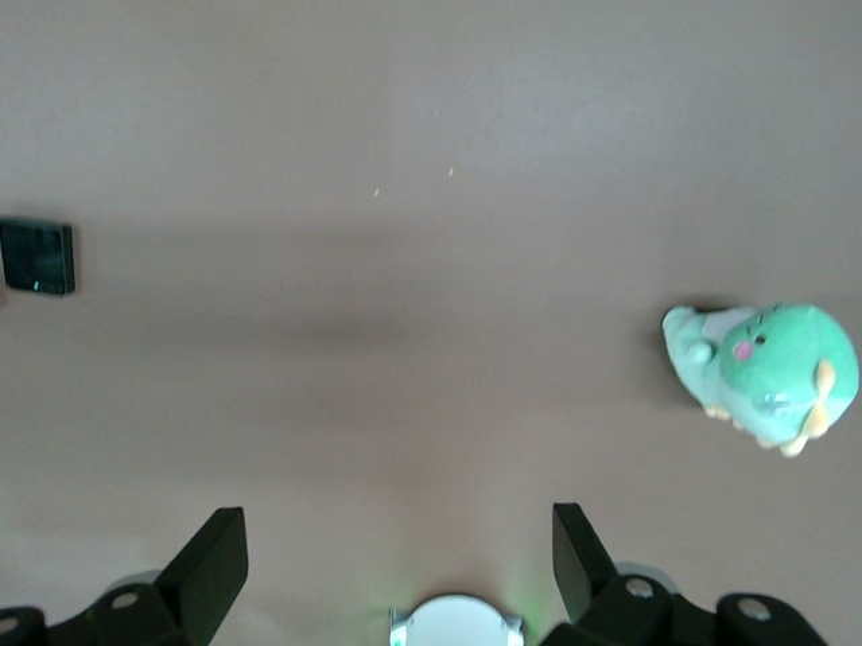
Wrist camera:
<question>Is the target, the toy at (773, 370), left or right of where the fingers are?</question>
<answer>right</answer>
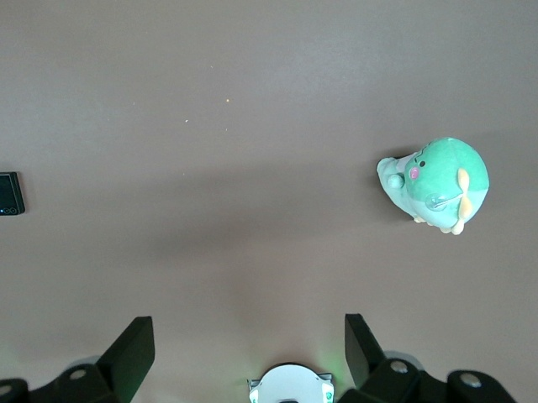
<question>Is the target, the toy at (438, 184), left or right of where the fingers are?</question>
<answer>right</answer>
